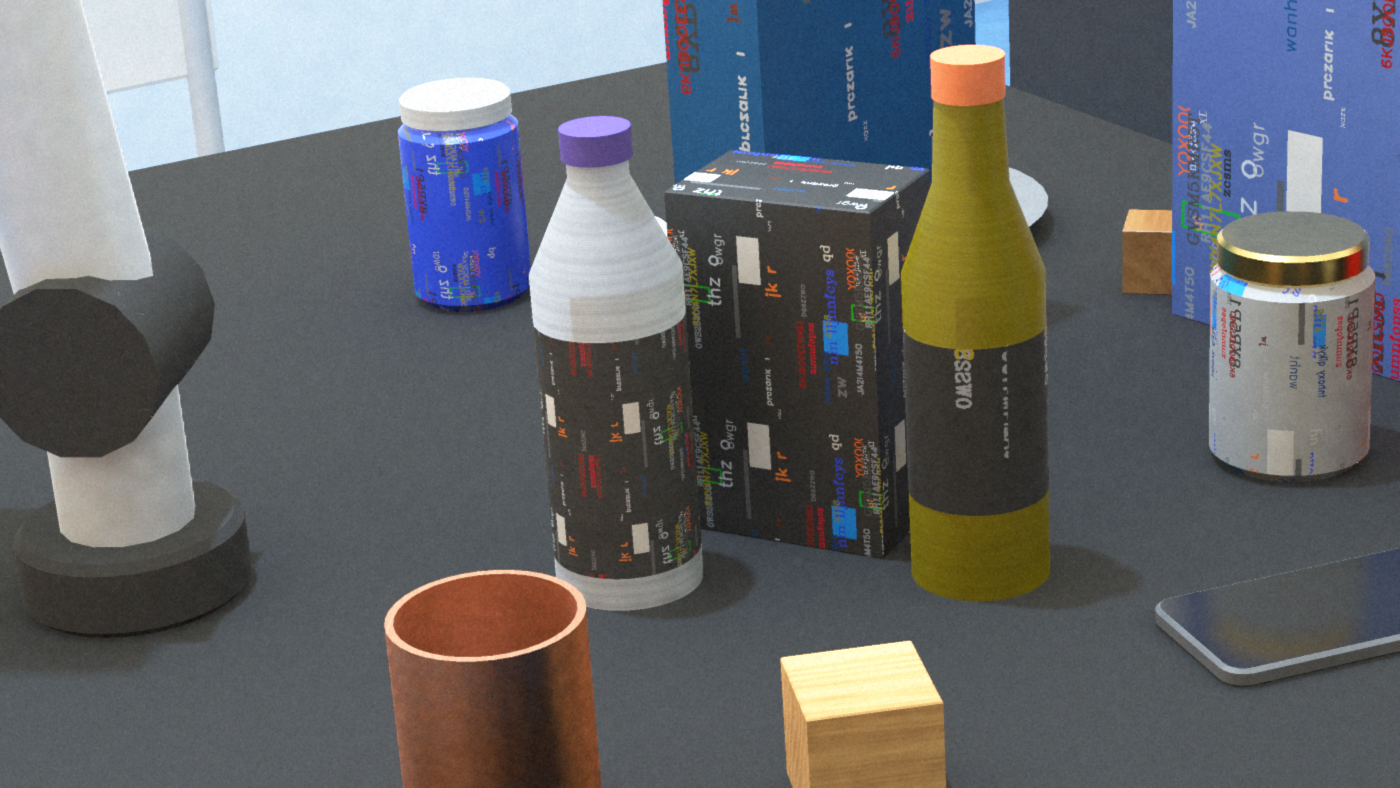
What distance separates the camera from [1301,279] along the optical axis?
1.208 m

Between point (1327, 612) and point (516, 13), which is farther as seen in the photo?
point (516, 13)

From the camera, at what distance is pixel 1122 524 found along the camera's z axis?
121.8 cm

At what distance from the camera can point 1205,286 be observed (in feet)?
4.701

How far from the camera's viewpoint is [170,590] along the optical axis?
3.836ft

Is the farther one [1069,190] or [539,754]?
[1069,190]

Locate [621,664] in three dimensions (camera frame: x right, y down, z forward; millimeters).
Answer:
(-32, 112, 1123)

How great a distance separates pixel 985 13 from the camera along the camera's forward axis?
5187 millimetres

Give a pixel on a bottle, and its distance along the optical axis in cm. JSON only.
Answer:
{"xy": [975, 353], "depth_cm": 111.4}

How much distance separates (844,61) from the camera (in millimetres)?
1323

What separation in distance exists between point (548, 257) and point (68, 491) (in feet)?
0.778

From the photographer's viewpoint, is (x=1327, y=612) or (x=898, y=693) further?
(x=1327, y=612)

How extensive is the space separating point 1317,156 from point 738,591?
0.393m

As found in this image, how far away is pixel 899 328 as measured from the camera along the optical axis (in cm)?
118.2

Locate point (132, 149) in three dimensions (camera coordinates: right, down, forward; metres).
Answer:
(-0.920, -0.396, 4.407)

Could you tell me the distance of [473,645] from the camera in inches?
38.65

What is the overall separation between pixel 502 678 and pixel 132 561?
12.06 inches

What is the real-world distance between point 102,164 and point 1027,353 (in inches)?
15.41

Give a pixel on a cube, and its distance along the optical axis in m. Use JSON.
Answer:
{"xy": [862, 719], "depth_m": 0.970}
